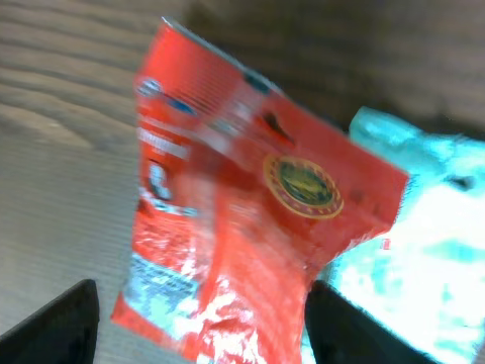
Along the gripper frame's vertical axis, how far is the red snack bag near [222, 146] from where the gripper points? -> 2.9cm up
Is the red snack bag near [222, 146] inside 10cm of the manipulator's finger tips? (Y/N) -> Y
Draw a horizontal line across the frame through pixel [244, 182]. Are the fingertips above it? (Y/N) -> N
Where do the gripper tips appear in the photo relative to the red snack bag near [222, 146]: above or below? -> below
